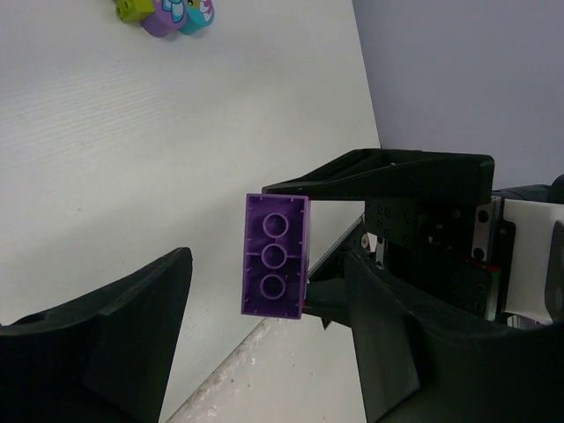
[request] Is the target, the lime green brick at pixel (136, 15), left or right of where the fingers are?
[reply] left
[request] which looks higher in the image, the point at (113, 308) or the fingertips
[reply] The fingertips.
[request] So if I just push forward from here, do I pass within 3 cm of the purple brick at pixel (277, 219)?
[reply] Yes.
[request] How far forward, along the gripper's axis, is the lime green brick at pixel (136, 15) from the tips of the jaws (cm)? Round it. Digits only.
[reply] 27
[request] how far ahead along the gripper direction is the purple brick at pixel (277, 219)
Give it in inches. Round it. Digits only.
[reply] 1
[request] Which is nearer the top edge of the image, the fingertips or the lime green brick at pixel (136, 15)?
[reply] The lime green brick at pixel (136, 15).
